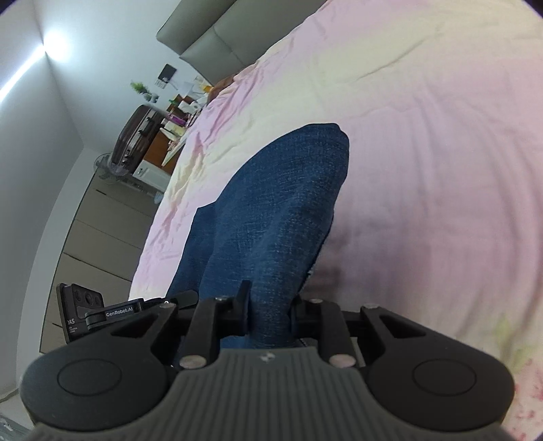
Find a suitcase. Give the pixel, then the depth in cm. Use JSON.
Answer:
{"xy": [136, 136], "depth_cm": 157.5}

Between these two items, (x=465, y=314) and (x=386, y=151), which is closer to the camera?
(x=465, y=314)

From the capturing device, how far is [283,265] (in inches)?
4.69

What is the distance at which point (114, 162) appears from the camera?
1.847 meters

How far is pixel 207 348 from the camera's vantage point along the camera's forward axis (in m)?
0.063

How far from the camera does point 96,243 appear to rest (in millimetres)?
2453

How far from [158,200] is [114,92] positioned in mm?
1228

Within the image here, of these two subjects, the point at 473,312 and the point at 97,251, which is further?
the point at 97,251

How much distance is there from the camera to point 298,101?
0.442 meters

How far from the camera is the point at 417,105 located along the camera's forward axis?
0.786 feet

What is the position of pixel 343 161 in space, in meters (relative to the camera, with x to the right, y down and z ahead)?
(0.039, -0.036, 0.129)

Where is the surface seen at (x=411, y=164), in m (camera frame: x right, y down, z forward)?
(0.147, -0.068, 0.231)

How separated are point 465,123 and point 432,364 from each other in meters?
0.253

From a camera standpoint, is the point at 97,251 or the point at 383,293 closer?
the point at 383,293

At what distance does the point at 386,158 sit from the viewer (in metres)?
0.259

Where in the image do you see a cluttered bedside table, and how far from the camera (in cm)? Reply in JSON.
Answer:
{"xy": [175, 119], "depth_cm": 146.5}

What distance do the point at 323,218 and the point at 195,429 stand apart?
4.18 inches

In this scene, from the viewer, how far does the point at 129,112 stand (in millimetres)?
1750

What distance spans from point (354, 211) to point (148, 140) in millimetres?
1806
